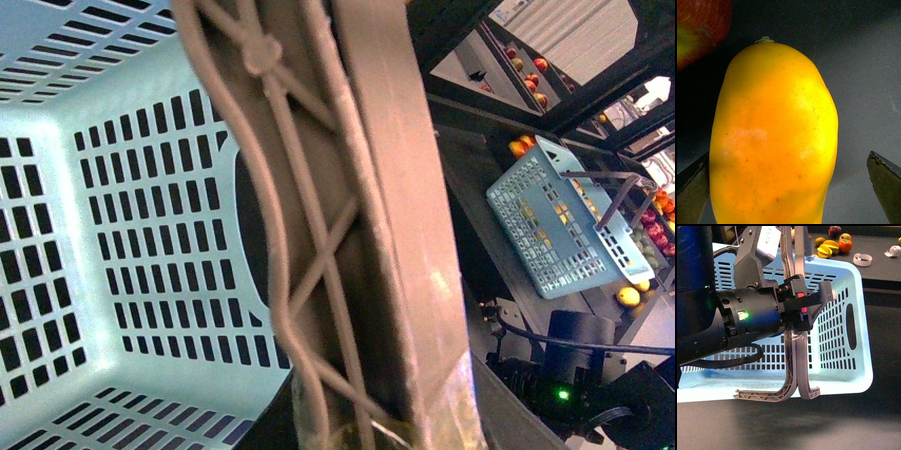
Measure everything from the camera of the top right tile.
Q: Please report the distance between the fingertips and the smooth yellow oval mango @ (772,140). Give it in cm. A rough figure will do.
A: about 3 cm
